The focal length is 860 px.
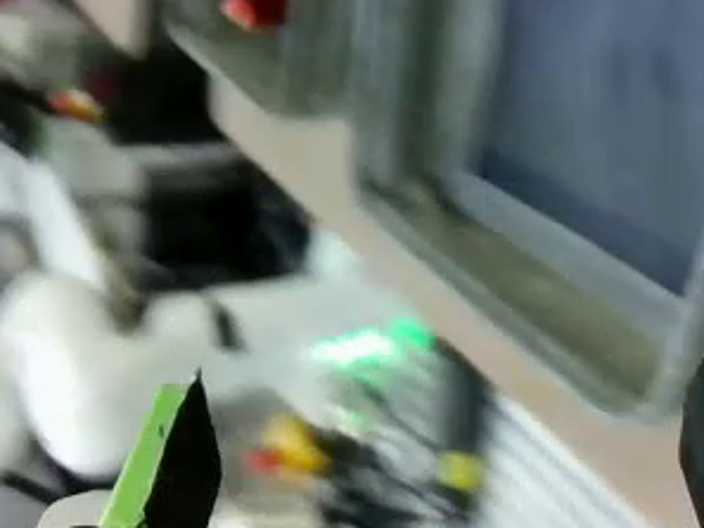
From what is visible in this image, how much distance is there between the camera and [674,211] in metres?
0.420

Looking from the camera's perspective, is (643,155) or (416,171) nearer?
(643,155)

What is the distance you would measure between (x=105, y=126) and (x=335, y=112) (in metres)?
1.365

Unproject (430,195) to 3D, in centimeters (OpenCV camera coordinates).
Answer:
(5.2, -4.5, 57.7)

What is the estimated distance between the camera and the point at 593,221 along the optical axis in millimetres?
475

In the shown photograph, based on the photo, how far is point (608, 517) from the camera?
70.2 centimetres

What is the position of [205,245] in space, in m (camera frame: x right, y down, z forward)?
(-0.508, -0.061, 2.998)

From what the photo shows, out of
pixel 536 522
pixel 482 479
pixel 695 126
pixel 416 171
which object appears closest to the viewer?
pixel 695 126

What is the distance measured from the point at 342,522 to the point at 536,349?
721 millimetres

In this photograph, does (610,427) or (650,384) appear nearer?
(650,384)

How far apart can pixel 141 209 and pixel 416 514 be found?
211.5cm

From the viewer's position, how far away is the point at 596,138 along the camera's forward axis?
463 mm

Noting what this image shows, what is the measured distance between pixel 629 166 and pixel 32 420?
2.044 feet

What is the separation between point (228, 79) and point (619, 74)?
1.209 feet

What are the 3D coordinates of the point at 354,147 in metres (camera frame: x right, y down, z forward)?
(0.001, -0.073, 0.552)

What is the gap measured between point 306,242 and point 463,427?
196.8cm

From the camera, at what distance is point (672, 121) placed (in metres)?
0.413

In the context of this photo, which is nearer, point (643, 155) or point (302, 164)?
point (643, 155)

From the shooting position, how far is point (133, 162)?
3028mm

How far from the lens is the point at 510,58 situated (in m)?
0.516

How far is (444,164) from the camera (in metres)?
0.575

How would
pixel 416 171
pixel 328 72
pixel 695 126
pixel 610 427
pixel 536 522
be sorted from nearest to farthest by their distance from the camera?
pixel 695 126 < pixel 610 427 < pixel 416 171 < pixel 328 72 < pixel 536 522

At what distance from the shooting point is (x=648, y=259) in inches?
17.38
